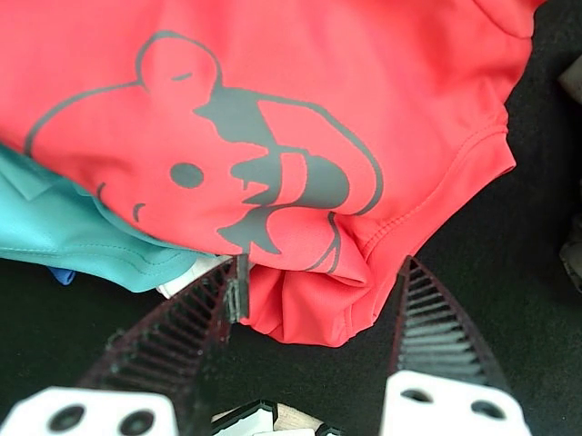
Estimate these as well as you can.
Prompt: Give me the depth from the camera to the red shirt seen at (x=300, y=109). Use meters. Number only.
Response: 0.156

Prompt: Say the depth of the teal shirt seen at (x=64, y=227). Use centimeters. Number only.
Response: 19.9

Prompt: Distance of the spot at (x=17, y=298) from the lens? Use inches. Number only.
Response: 10.1

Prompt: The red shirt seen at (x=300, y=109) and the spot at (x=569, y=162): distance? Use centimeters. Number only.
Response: 20.1

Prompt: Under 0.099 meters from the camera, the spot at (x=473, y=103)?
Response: no

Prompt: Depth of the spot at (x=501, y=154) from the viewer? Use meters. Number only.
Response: 0.214

